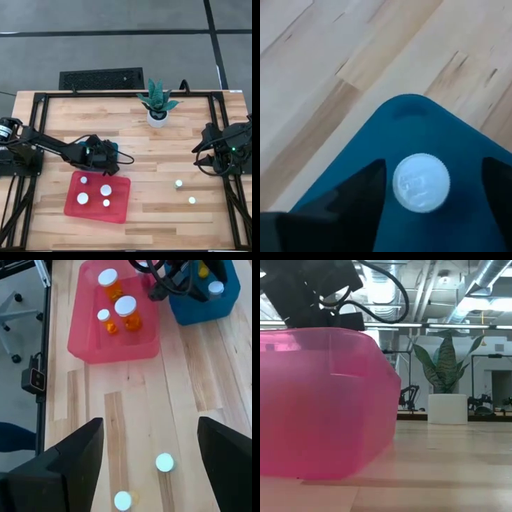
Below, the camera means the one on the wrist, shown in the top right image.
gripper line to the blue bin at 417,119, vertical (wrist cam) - 19 mm up
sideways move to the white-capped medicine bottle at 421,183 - 6 mm to the left
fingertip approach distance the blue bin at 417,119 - 16 mm
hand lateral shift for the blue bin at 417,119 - 7 mm to the left
